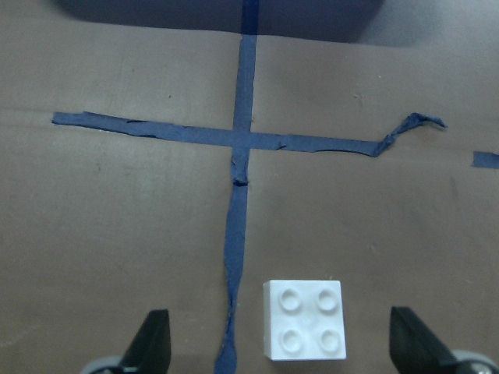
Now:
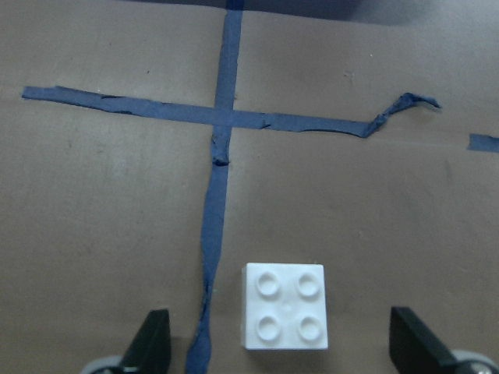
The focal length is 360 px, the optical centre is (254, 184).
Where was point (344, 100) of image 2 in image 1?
[354, 120]
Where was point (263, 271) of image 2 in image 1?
[285, 288]
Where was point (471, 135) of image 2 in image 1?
[474, 152]
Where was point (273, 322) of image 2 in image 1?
[296, 335]
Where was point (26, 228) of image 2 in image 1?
[61, 248]
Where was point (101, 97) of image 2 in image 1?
[127, 121]
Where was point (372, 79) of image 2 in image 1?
[380, 100]
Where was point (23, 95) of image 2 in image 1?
[53, 121]
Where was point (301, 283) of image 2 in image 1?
[320, 298]
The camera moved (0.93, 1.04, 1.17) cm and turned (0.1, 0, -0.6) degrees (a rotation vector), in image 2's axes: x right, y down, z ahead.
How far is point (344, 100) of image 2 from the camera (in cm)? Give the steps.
Same point in image 1: (354, 120)
Lens distortion: small
Without the rotation = (354, 120) rotated by (-0.1, 0, 0.6) degrees = (355, 122)
Disparity in y = 122 - 100 = 22 px
Pixels from centre = 122 - 184 = -62 px
Depth = (focal length * move down - pixels from centre * move ahead) / disparity = (360 * 1.04 - (-62) * 1.17) / 22 = (374.4 - (-72.54)) / 22 = 446.94 / 22 = 20.3 cm
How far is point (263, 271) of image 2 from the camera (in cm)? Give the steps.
Same point in image 1: (285, 288)
Lens distortion: small
Without the rotation = (285, 288) rotated by (-0.1, 0, 0.6) degrees = (284, 289)
Disparity in x = 284 - 263 = 21 px
Pixels from centre = 284 - 254 = 30 px
Depth = (focal length * move right - pixels from centre * move ahead) / disparity = (360 * 0.93 - 30 * 1.17) / 21 = (334.8 - 35.1) / 21 = 299.7 / 21 = 14.3 cm
